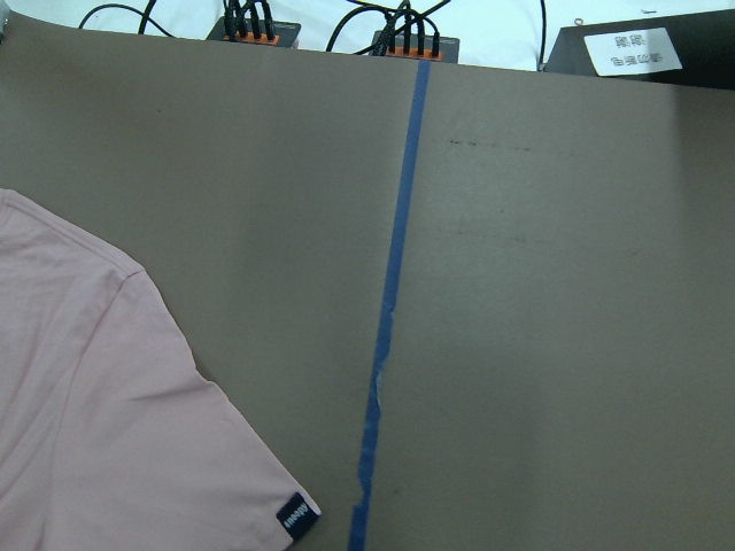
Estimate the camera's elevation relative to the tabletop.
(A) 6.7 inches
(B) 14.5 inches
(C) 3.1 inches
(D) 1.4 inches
(B) 14.5 inches
